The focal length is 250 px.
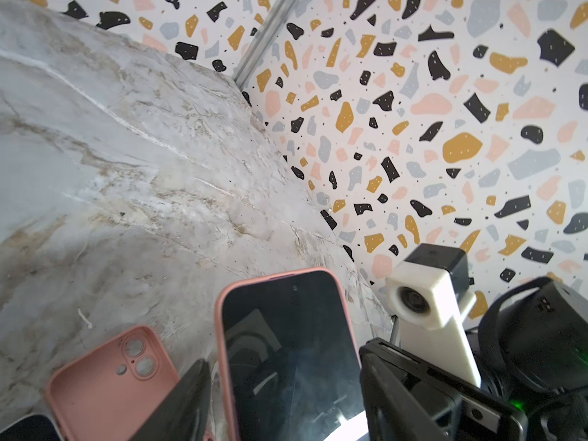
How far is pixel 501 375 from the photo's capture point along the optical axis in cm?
19.3

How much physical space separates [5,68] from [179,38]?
1.113ft

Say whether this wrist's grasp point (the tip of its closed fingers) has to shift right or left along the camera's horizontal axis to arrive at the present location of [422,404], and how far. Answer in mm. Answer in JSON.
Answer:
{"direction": "right", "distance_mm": 82}

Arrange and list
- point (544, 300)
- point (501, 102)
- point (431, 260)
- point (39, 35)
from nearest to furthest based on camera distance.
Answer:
point (431, 260)
point (544, 300)
point (39, 35)
point (501, 102)

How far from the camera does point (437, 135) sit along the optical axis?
543 millimetres

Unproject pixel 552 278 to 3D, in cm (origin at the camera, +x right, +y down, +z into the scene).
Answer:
(50.0, 10.5, 49.5)

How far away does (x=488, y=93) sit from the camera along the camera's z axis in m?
0.50

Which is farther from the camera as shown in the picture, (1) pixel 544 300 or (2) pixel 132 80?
(2) pixel 132 80

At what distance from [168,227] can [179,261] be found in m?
0.04

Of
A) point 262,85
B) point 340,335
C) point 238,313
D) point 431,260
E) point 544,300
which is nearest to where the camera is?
point 238,313

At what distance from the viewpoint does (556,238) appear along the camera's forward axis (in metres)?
0.49

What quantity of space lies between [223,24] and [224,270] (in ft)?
1.74

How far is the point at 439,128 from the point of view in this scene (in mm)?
539

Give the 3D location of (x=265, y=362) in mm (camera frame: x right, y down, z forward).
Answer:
(-14, 63, 114)

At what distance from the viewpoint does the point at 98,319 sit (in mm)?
199

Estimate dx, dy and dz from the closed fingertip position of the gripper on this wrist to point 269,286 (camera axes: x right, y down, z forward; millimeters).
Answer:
(-9, -23, 36)

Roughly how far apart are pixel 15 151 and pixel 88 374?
20.3 centimetres

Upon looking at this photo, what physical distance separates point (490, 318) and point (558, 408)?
6.7 centimetres

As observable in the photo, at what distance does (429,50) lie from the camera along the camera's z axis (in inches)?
20.60

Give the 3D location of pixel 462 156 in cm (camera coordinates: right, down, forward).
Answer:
(34.6, -12.2, 53.0)

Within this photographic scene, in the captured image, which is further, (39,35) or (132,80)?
(132,80)

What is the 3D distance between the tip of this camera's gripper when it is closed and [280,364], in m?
0.03

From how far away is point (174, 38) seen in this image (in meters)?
0.52

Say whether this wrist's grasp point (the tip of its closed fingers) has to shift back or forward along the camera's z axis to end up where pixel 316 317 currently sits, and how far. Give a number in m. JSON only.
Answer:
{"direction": "forward", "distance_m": 0.042}

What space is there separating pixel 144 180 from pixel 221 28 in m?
0.44

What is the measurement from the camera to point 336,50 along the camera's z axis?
1.949ft
